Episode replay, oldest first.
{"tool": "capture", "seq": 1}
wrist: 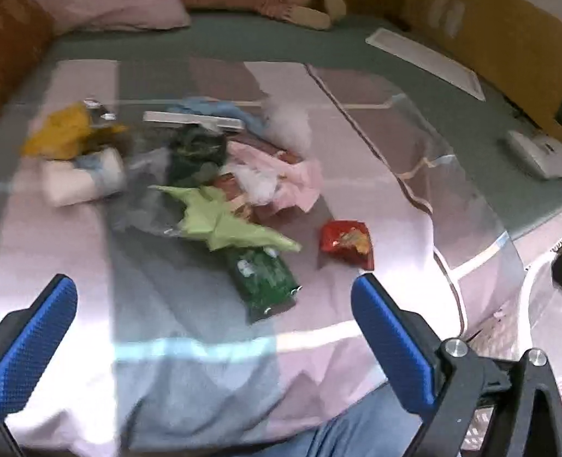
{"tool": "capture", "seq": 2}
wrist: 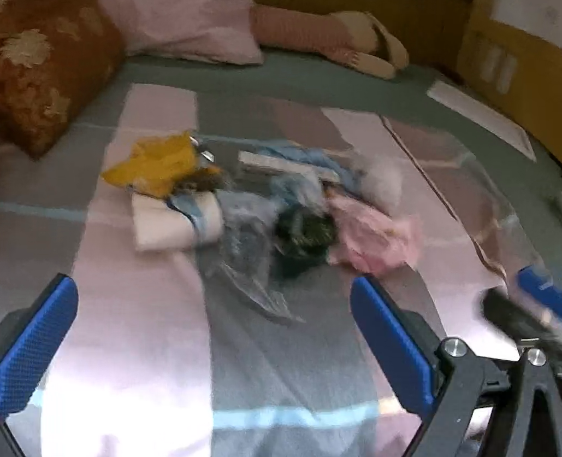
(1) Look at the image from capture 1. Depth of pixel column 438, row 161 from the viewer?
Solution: 58.7 centimeters
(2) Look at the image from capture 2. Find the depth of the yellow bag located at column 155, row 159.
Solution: 30.8 centimeters
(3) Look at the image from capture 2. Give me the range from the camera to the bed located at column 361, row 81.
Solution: 96.6 centimeters
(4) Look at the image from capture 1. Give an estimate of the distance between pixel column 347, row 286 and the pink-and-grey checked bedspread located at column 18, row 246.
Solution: 35.4 centimeters
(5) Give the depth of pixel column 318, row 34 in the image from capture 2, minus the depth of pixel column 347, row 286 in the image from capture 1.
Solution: 67.0 centimeters
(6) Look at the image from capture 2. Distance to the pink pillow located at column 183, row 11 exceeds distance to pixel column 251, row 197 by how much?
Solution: 36.9 centimeters
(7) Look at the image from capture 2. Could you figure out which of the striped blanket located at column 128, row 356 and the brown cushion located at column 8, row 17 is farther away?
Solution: the brown cushion
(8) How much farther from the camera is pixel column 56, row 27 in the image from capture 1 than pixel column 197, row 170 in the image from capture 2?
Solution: 26.0 centimeters
